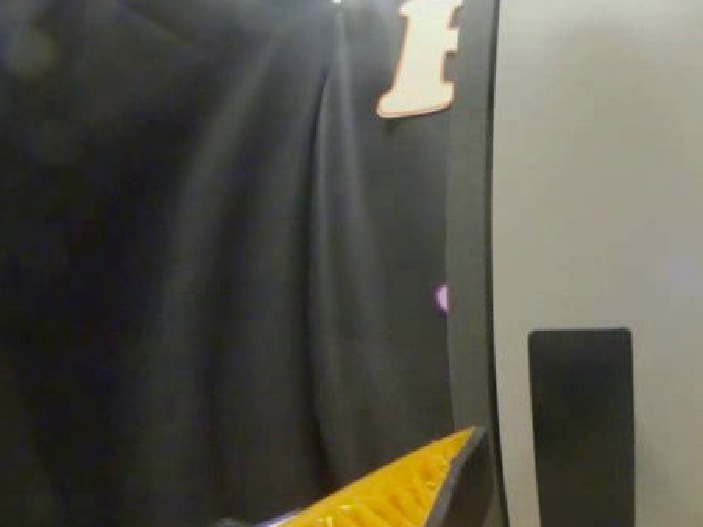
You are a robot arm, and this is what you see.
What distance is point (x=223, y=125) from the camera at? Use inches.
30 inches
Need the closer of point (x=325, y=223) and point (x=697, y=476) to the camera.
point (x=697, y=476)
i need the depth for point (x=250, y=148)
Use inches.
32 inches
Tell me the distance from the viewpoint to point (x=306, y=334). Use inches.
36 inches
So how far is point (x=325, y=223) from point (x=340, y=328)? Use inches.
8 inches
Tell me the distance between the camera and point (x=237, y=211). Use inches.
31 inches
